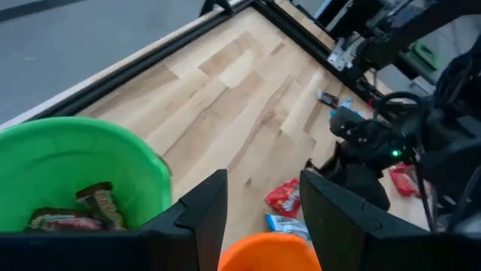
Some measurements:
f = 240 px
- If the red candy wrapper located at (282, 199) were perfectly sharp in this shot, would any blur on the dark brown candy located at (95, 196) come from it being behind the focus or in front of the focus?
- in front of the focus
- As the wrist camera sees it, which direction, left or right, takes the gripper away from contact with the dark brown candy located at (95, 196)?
- right
- If you subtract the horizontal image position of the dark brown candy located at (95, 196) from that of the red candy wrapper located at (282, 199), measured from the left edge, is the result positive?
- yes
- Suppose you list the objects from nearest to farthest relative to the camera. Is the red candy wrapper located at (282, 199) listed earlier than the dark brown candy located at (95, 196)?
- no
